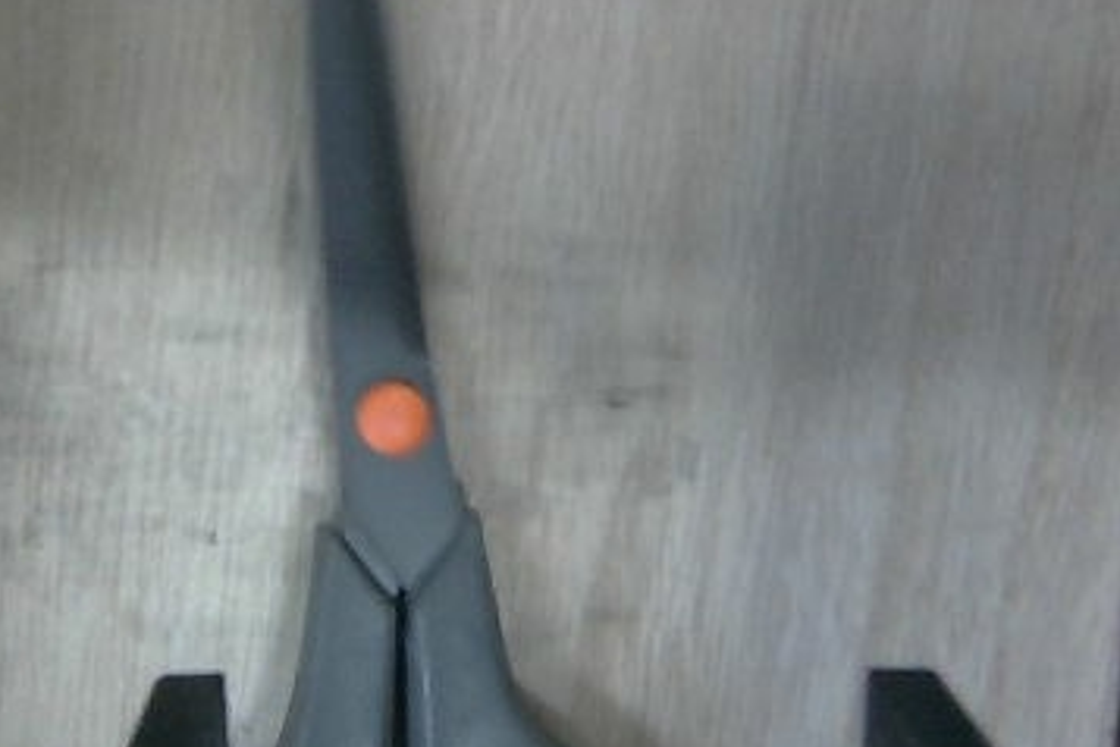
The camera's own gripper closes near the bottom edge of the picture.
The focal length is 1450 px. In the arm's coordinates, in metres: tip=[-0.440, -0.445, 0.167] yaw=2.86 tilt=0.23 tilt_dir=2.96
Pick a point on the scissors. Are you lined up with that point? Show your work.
Scissors: pixel (409, 745)
Where the gripper would land: (453, 613)
Gap right in the picture ≈ -0.006 m
Gap up in the picture ≈ -0.017 m
Picture right, in the arm's axes = (cos(yaw), sin(yaw)) = (cos(2.86), sin(2.86)) = (-0.961, 0.278)
Picture up, in the arm's axes = (-sin(yaw), cos(yaw)) = (-0.278, -0.961)
Move = gap right * picture right + gap up * picture up = -0.006 * (-0.961, 0.278) + (-0.017) * (-0.278, -0.961) = (0.010, 0.015) m
Target = tip + move = (-0.440, -0.445) + (0.010, 0.015) = (-0.430, -0.430) m
Length of the move = sqrt(0.010^2 + 0.015^2) = 0.018 m
Lined up (within 0.02 m)? 0.018 < 0.02, so yes
